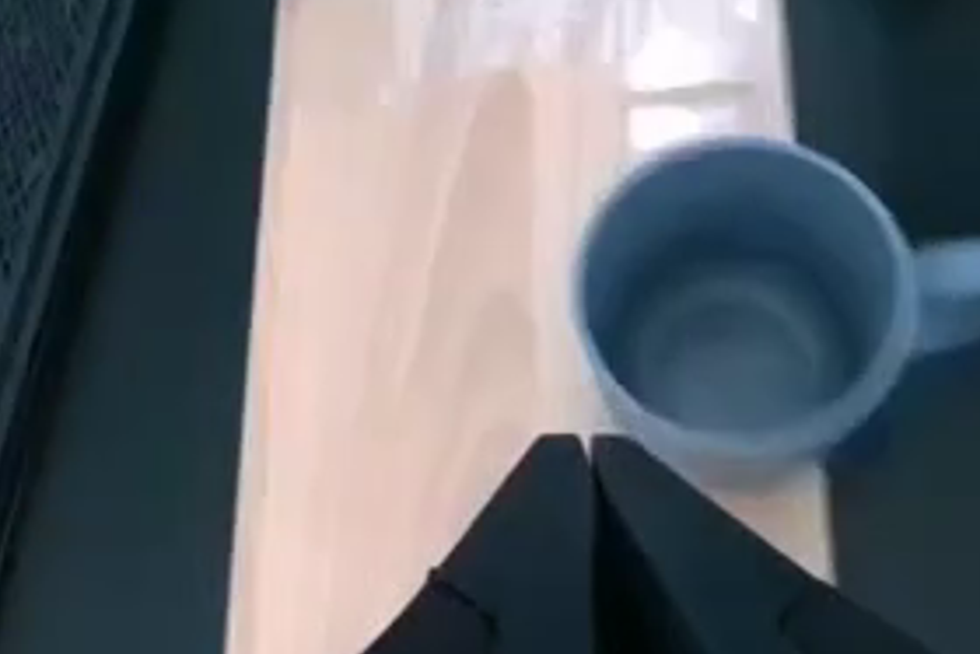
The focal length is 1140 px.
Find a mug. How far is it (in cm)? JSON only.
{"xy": [768, 302], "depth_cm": 34.9}
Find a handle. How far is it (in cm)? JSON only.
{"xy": [971, 271], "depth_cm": 32.7}
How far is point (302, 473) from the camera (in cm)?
41.0
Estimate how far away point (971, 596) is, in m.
0.378
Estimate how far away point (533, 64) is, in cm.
44.8
